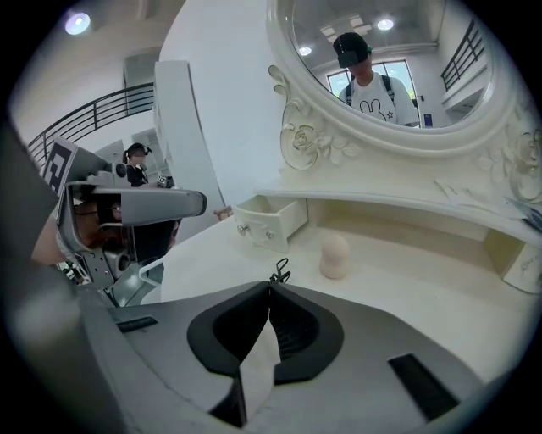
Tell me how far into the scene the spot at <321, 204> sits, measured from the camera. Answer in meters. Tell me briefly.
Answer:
The estimated depth of the spot at <321, 204> from the camera is 0.266 meters.
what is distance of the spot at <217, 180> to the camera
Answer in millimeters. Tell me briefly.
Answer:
In camera coordinates, the spot at <217, 180> has a depth of 899 millimeters.
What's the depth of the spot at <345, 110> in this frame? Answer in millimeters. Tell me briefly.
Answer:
Seen from the camera, the spot at <345, 110> lies at a depth of 186 millimeters.
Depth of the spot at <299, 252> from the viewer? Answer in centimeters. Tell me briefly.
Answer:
The camera is separated from the spot at <299, 252> by 21.8 centimeters.
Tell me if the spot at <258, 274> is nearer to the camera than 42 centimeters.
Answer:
yes
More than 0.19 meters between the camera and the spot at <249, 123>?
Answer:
yes
